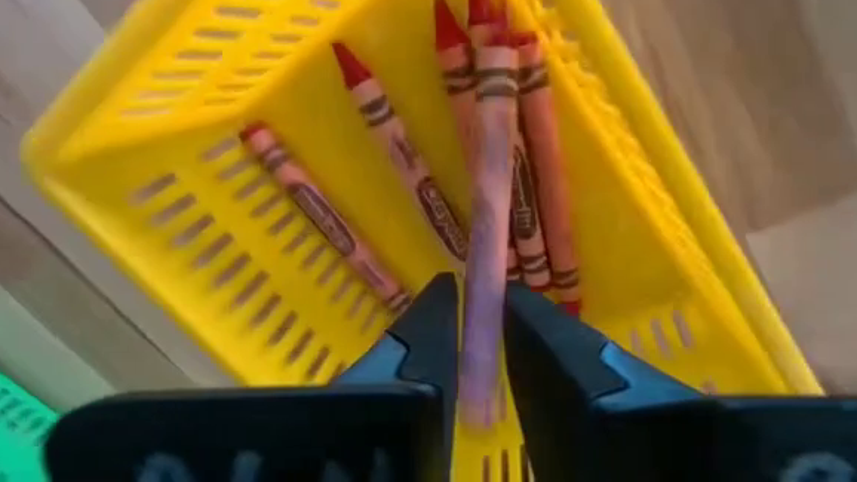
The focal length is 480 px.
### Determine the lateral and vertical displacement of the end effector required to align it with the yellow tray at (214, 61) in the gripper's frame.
6.1 centimetres to the left; 5.0 centimetres up.

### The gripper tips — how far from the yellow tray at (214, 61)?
8.0 centimetres.

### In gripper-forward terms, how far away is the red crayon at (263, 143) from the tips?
4.5 centimetres.

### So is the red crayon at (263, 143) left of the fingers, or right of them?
Left.

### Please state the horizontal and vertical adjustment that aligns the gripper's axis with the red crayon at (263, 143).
6.4 centimetres to the left; 2.6 centimetres up.

